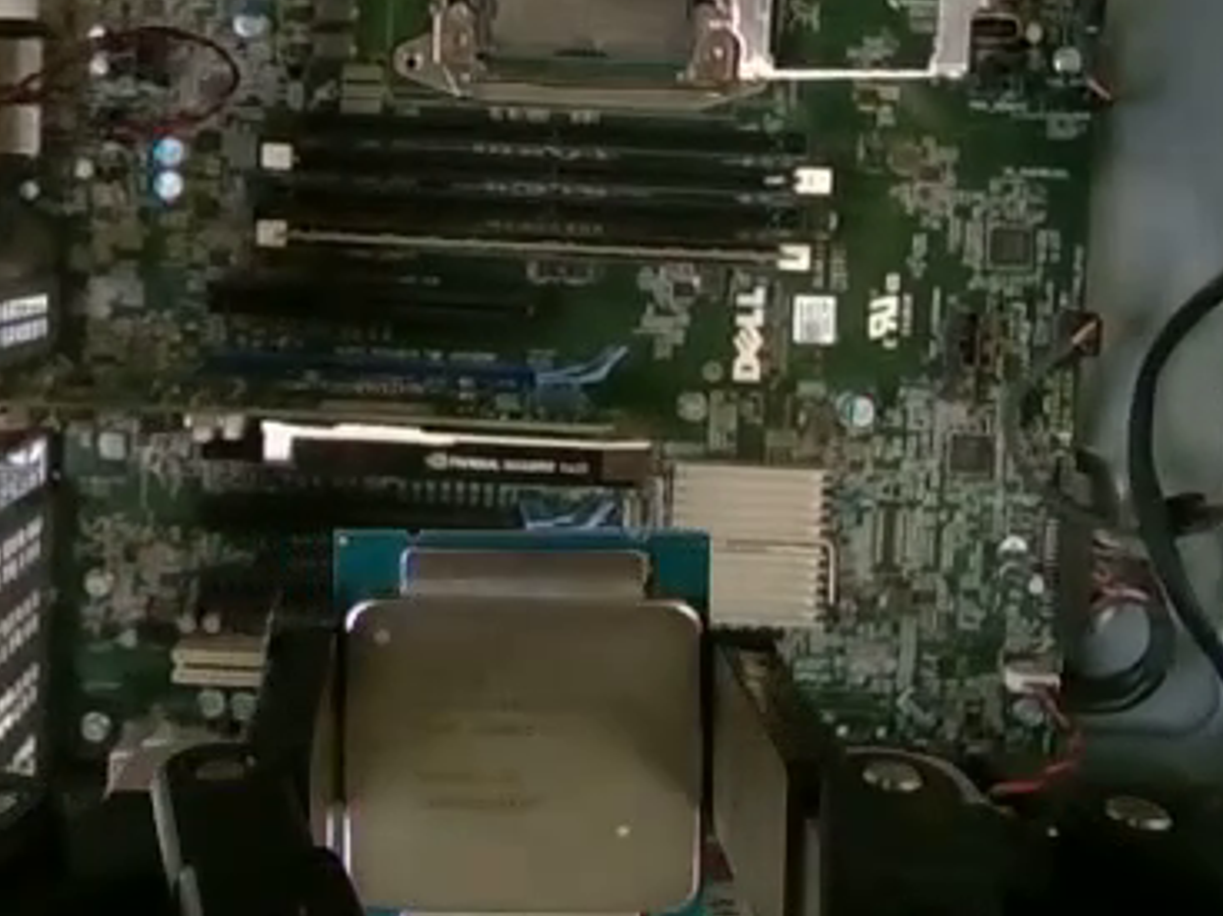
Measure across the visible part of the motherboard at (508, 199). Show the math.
True size ≈ 29.5 cm
Edges: (16, 194), (1083, 205)
Size in pixels = √((1083 - 16)² + (205 - 194)²) = 1067 px
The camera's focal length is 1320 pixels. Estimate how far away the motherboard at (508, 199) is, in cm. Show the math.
Depth = focal length · true size / size in pixels = 1320 · 29.5 / 1067 = 36.5 cm
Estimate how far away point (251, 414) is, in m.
0.306
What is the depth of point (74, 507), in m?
0.374
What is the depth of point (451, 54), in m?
0.361
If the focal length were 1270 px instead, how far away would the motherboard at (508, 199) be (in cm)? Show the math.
Depth = focal length · true size / size in pixels = 1270 · 29.5 / 1067 = 35.1 cm
